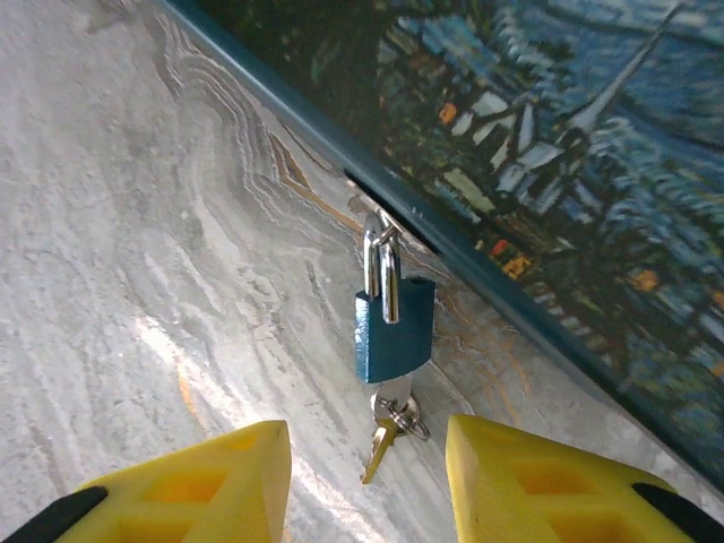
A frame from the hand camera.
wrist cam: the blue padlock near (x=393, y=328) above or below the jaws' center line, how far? up: 9 millimetres
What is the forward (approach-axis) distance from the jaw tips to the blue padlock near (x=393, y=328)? 30 millimetres
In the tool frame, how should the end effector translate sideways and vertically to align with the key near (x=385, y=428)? right: 6 millimetres and down: 32 millimetres
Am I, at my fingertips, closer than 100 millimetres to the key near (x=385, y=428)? yes
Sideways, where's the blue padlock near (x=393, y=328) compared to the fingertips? right: 7 millimetres
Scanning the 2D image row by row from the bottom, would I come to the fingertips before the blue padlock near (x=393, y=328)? yes
